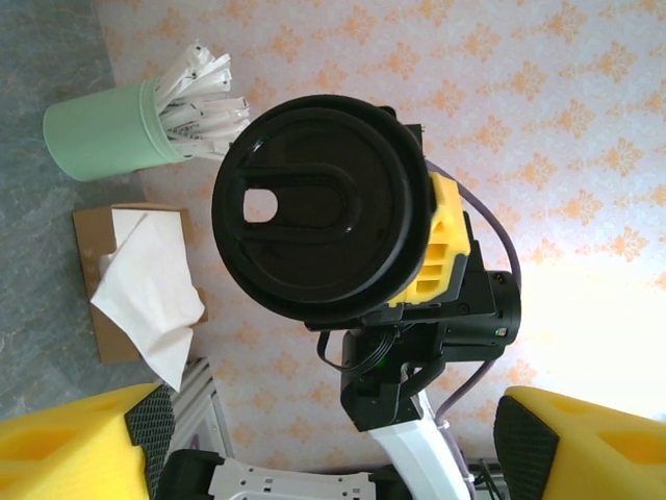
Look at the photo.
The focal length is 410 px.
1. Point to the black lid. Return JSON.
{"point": [316, 197]}
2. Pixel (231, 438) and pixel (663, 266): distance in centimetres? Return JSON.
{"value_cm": 85.1}
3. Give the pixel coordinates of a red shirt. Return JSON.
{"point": null}
